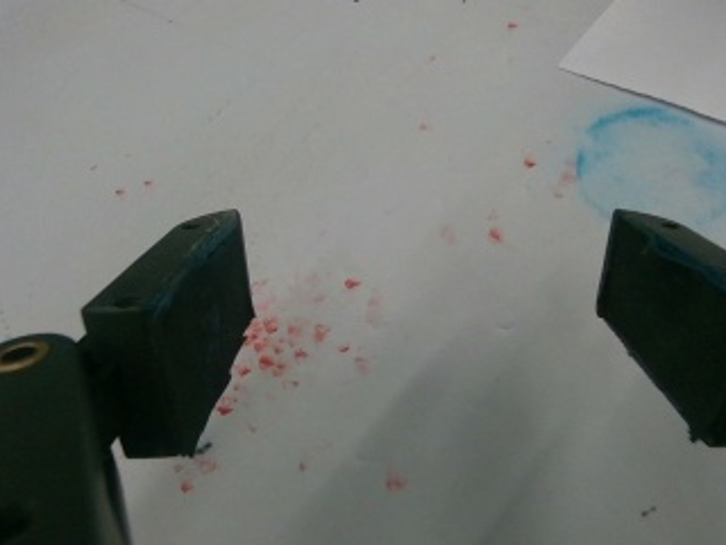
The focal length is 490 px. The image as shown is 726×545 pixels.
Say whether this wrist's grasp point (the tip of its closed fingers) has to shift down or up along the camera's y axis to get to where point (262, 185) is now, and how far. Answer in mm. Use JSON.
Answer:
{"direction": "up", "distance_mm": 27}

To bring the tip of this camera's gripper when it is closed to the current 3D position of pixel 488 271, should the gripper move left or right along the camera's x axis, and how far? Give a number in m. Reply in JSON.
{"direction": "right", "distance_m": 0.024}

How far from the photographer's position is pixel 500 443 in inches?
4.62

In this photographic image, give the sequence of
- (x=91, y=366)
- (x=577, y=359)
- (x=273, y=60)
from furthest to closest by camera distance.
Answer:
(x=273, y=60) → (x=577, y=359) → (x=91, y=366)

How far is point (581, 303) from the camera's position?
0.129 metres

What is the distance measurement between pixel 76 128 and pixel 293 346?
0.538 ft

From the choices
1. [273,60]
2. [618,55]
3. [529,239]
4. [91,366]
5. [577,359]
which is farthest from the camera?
[273,60]

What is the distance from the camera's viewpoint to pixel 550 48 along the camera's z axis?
17.8 centimetres

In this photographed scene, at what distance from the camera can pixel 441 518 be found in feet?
0.371

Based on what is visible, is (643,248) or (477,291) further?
(477,291)

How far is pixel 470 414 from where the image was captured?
0.123 meters

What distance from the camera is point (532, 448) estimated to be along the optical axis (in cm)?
11.5

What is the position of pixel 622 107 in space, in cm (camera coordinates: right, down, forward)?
(8.6, -5.5, 15.7)

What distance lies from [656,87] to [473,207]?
0.076 metres

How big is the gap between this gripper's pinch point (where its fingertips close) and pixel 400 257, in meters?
0.044

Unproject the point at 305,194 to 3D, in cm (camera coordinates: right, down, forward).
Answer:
(-2.0, -2.7, 17.4)

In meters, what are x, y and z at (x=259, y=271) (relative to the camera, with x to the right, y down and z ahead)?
(-0.033, 0.000, 0.163)

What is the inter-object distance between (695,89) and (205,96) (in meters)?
0.189

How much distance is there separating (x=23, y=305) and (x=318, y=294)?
0.112m

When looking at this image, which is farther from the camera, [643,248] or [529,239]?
[529,239]

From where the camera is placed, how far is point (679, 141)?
14.4 centimetres

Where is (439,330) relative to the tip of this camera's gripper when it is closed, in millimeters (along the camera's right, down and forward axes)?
(8, 21, 29)

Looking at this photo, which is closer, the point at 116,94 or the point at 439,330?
the point at 439,330

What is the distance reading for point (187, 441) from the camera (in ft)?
0.270

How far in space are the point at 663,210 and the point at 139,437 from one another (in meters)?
0.141

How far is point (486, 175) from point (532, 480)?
0.092 meters

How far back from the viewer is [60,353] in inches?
2.94
